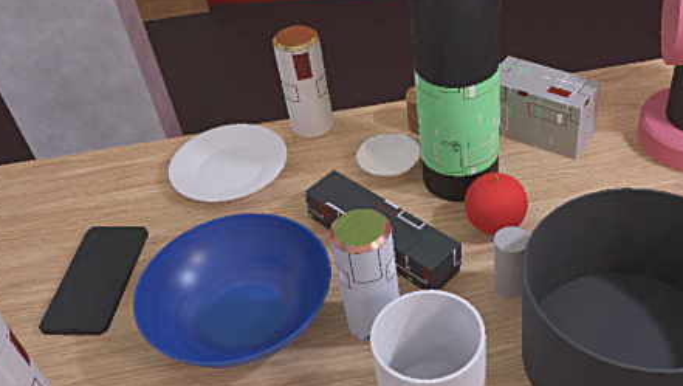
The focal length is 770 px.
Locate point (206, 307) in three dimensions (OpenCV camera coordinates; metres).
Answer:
(-0.136, 0.117, 0.791)

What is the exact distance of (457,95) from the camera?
0.763 meters

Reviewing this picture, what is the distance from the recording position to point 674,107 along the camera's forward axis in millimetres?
845

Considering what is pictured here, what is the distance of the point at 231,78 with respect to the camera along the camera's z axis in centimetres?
275.8

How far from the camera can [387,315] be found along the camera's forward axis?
0.636 meters

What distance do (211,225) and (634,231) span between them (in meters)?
0.425

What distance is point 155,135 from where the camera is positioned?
2.132 meters

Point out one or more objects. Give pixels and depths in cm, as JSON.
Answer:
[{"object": "bottle", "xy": [456, 59], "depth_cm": 73.6}, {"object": "plate", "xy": [228, 163], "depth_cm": 96.0}, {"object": "cylinder", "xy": [508, 261], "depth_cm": 71.4}]

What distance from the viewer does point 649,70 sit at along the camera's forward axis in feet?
3.273

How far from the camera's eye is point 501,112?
3.000ft

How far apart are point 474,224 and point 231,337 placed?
273mm

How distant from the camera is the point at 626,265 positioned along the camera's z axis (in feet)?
2.429

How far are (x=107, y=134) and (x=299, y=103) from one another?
130.4 centimetres

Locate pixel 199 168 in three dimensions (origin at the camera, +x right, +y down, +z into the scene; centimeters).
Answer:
(-17.2, -3.0, 96.0)
